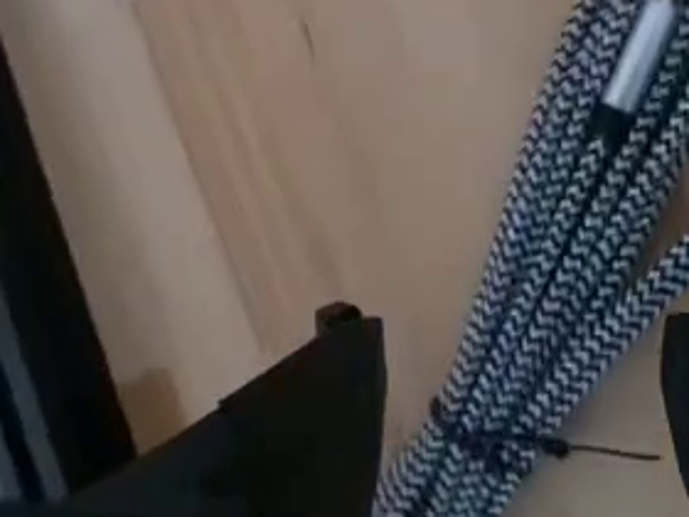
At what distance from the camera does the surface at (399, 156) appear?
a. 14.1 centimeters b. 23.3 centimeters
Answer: a
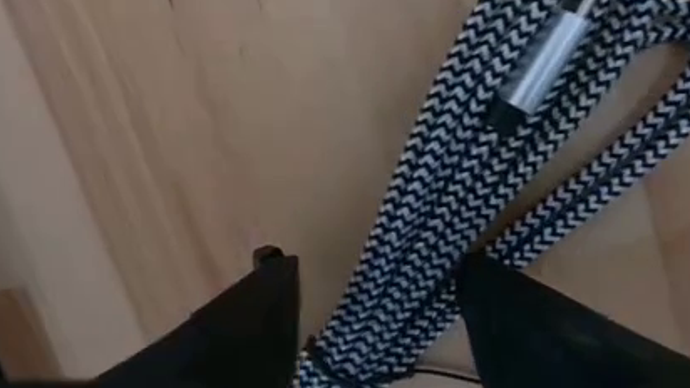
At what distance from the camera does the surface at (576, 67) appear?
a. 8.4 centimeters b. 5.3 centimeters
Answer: a
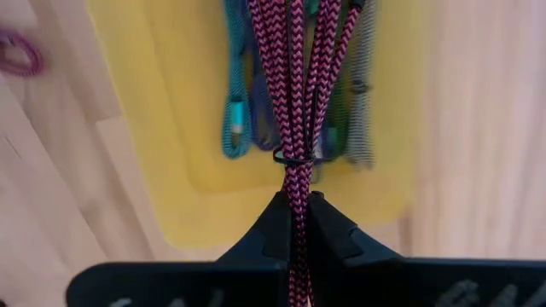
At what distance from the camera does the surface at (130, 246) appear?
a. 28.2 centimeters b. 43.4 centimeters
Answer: a
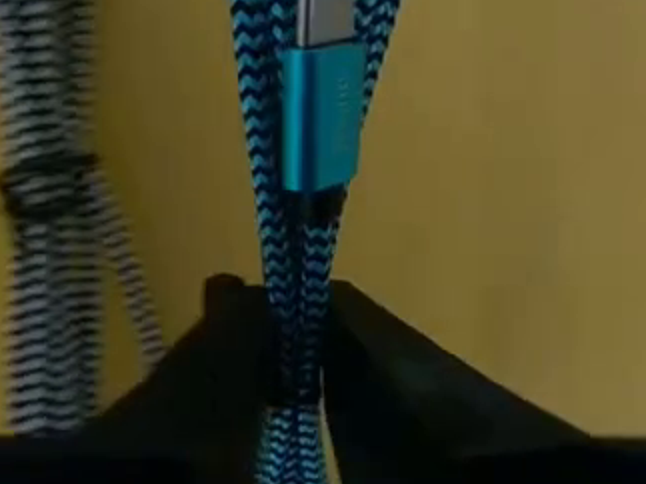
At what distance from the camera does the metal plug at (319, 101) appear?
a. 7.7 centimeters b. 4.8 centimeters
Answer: a
